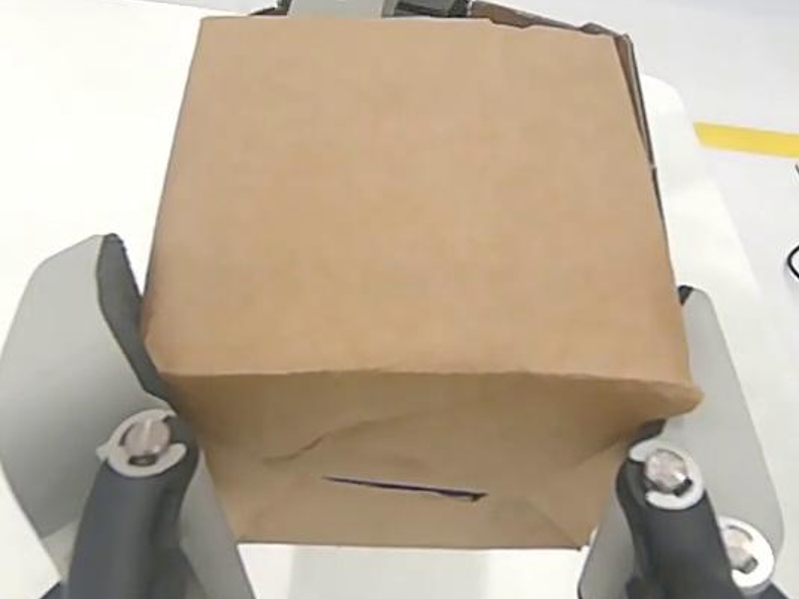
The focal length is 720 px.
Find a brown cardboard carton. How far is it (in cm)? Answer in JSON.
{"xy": [411, 312], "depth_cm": 10.2}
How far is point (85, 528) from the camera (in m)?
0.078
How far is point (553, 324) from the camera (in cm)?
10.2
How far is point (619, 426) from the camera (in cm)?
10.7
